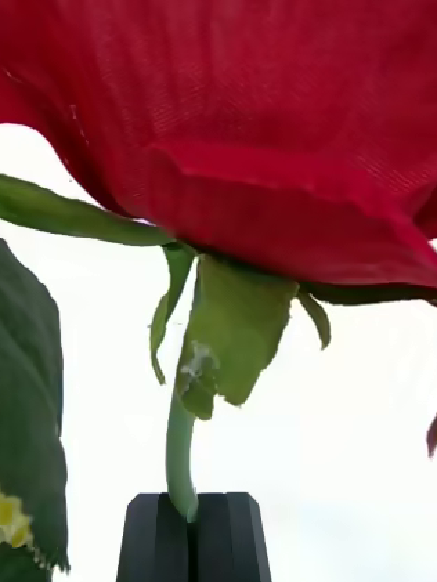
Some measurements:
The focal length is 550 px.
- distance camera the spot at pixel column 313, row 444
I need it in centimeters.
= 21.9
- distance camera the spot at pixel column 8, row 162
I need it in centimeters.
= 19.5
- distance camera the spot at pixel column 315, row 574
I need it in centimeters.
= 22.5
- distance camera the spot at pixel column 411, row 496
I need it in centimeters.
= 22.6
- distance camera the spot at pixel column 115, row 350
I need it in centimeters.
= 20.8
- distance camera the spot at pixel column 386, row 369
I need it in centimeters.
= 21.9
